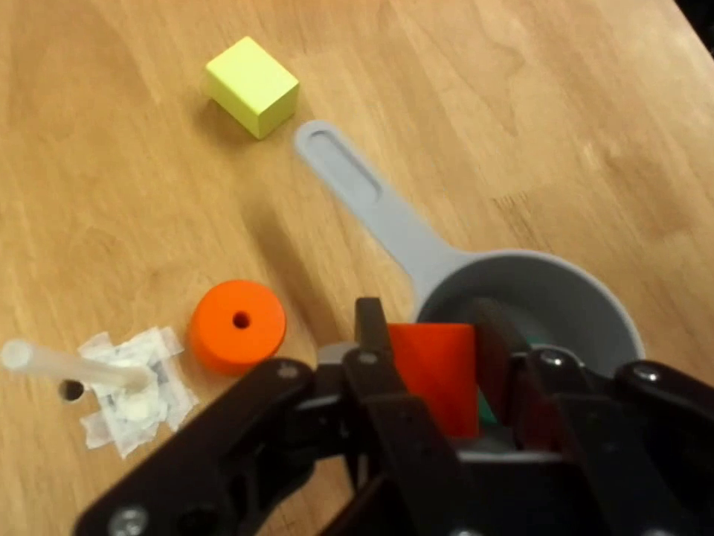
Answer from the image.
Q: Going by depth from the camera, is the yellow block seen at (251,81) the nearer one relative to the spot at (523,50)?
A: Yes.
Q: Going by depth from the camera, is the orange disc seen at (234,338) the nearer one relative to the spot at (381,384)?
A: No.
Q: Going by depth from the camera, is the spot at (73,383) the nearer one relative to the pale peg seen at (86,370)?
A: No.
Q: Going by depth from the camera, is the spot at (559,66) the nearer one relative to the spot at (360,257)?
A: No.
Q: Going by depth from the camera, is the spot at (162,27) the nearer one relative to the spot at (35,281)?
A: No.
